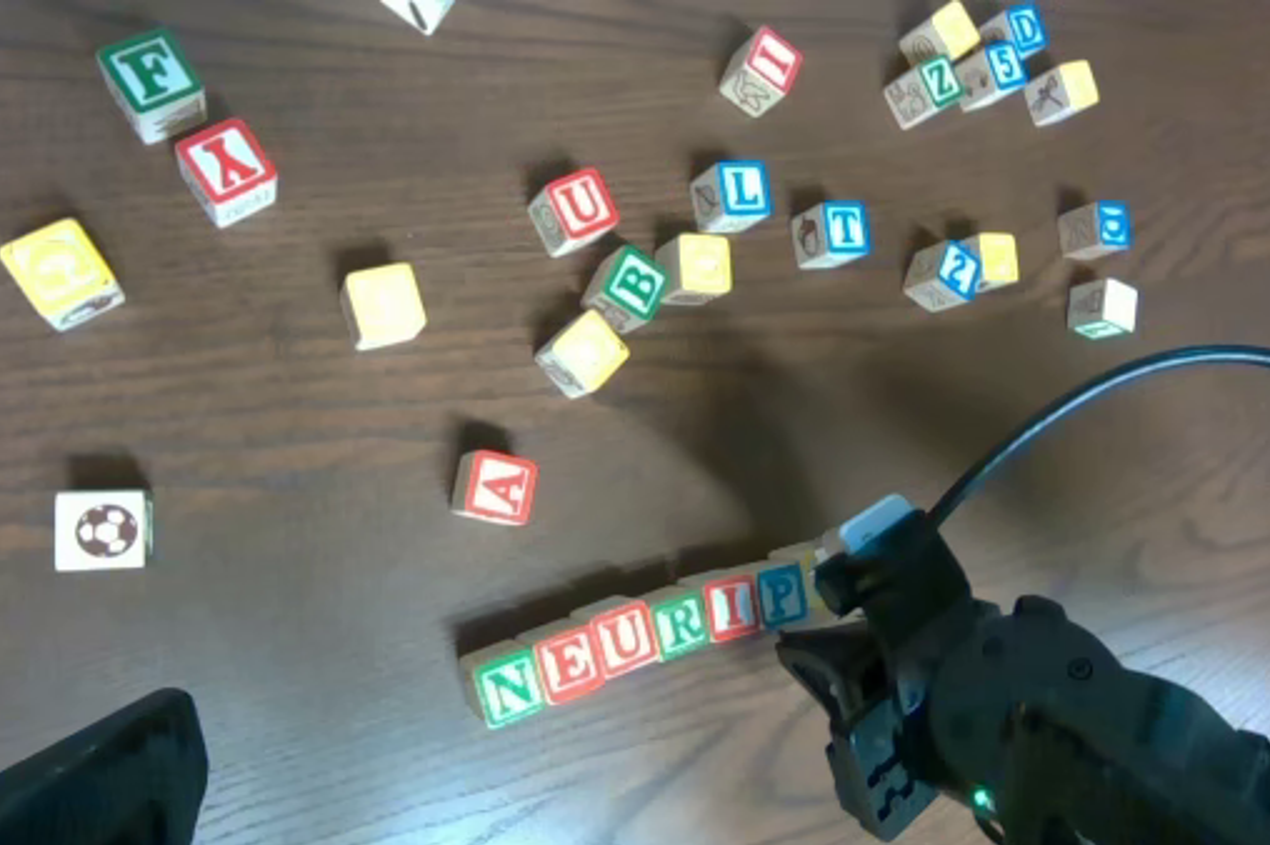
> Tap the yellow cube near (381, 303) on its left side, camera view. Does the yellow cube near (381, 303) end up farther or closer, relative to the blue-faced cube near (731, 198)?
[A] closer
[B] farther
[A]
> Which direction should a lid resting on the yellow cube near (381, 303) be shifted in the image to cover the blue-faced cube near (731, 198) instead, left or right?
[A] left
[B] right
[B]
